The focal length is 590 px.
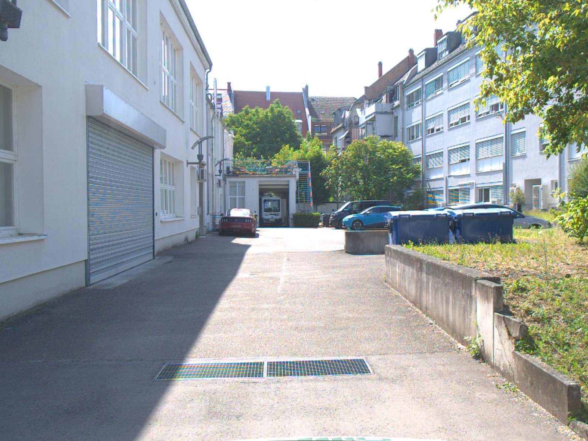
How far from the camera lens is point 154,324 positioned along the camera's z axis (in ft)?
26.9

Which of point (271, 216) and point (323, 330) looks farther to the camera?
point (271, 216)

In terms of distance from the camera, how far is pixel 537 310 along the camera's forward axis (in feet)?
18.2

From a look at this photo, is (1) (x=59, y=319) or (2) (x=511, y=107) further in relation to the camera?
(2) (x=511, y=107)

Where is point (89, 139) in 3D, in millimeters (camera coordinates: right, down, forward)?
(-4015, -1517, 11801)

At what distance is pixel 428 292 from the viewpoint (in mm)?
8375

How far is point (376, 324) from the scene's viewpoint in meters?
7.94

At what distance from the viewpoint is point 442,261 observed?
8172 mm

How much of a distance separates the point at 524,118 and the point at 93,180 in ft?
26.9

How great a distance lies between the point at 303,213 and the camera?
5369 cm

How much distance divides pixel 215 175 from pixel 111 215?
28054 millimetres

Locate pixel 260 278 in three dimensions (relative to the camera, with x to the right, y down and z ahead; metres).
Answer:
(-0.75, 1.24, 13.35)

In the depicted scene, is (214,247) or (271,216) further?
(271,216)

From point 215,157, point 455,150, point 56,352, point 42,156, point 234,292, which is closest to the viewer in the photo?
point 56,352

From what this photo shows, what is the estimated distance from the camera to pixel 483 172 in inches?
1657

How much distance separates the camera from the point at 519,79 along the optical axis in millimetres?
8820

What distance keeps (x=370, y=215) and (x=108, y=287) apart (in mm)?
28177

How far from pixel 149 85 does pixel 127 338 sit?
11.3m

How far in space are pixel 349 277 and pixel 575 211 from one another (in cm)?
529

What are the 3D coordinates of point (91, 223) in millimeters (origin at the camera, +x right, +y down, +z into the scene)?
(-4054, 64, 12033)

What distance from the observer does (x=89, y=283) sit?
38.6 feet

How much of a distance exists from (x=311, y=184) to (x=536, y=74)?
51.7m

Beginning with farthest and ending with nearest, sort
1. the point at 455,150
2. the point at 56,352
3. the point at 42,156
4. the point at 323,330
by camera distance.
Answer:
the point at 455,150 → the point at 42,156 → the point at 323,330 → the point at 56,352
